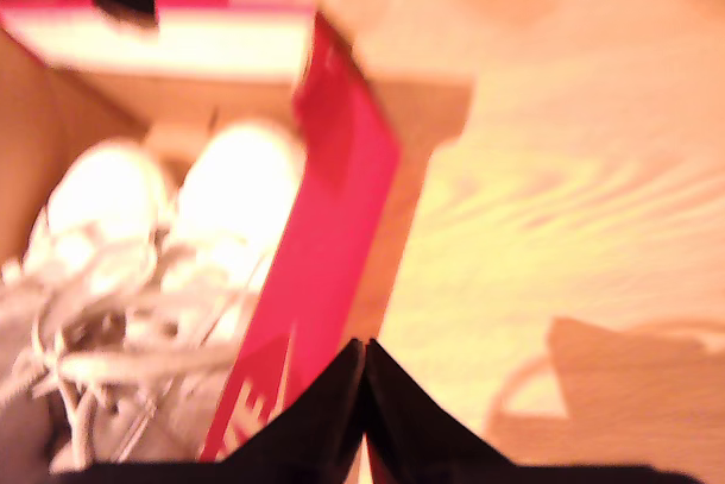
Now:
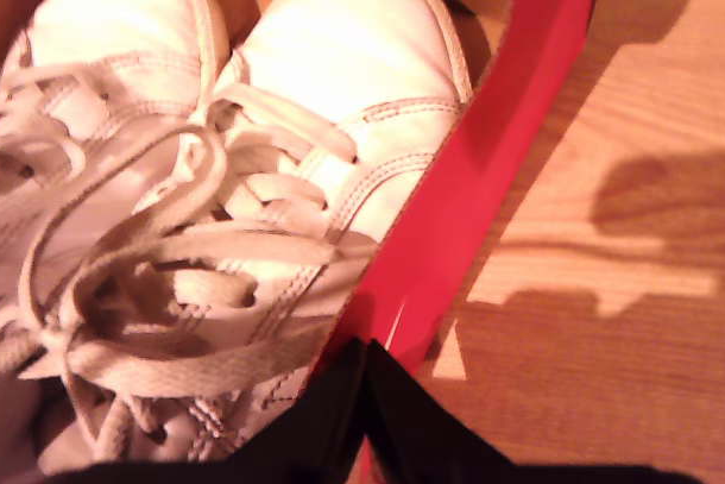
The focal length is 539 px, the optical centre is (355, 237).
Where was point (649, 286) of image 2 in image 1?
[458, 262]
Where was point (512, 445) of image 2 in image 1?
hidden
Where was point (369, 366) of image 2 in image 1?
on the gripper
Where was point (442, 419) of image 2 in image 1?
on the gripper
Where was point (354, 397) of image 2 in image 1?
on the gripper
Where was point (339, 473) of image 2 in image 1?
on the gripper
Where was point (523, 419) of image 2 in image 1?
hidden
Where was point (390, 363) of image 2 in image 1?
on the gripper
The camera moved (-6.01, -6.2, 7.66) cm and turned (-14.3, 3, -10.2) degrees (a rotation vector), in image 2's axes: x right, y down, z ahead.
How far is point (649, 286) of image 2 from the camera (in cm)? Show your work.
In image 1: (458, 262)
Lens distortion: small
Without the rotation = (458, 262) rotated by (14.3, -3, 10.2) degrees = (436, 143)
Parallax in x = 436 - 649 = -213 px
Pixels from centre = 436 - 355 = 81 px
Depth = (focal length * move right - pixels from centre * move ahead) / parallax = (539 * (-6.01) - 81 * 7.66) / (-213) = (-3239.39 - 620.46) / (-213) = -3859.85 / (-213) = 18.1 cm
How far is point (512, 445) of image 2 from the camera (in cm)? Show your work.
In image 1: hidden, so can't triangulate
Depth ≈ 18.4 cm
